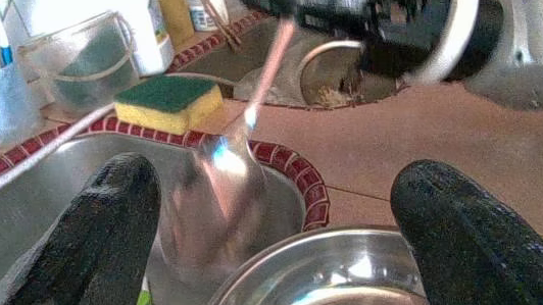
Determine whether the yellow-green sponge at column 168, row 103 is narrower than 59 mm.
No.

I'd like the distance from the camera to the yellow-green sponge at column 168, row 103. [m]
Estimated at 0.406 m.

